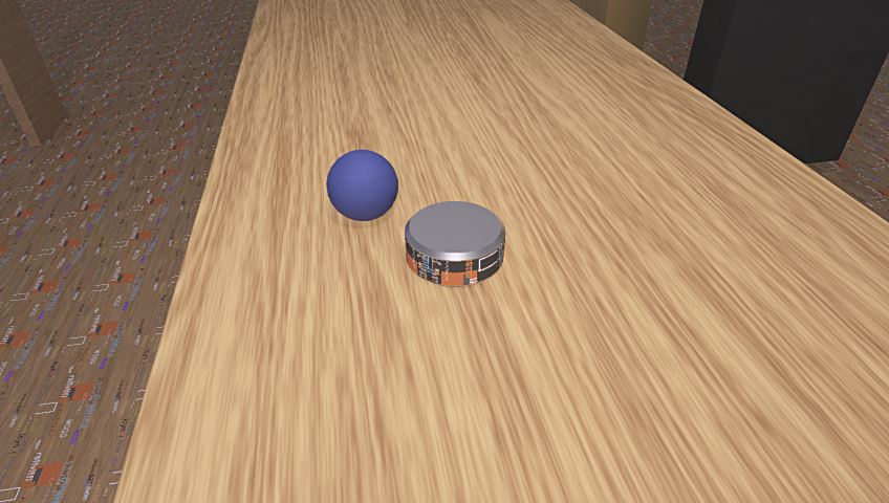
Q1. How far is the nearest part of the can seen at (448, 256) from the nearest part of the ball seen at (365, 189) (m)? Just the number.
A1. 0.034

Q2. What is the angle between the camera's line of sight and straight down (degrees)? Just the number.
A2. 53

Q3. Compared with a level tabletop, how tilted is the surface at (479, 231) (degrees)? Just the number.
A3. 0

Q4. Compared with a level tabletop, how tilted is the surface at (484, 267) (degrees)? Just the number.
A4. 90

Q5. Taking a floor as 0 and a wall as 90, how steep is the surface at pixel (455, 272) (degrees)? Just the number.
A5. 90

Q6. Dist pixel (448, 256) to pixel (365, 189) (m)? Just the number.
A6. 0.108

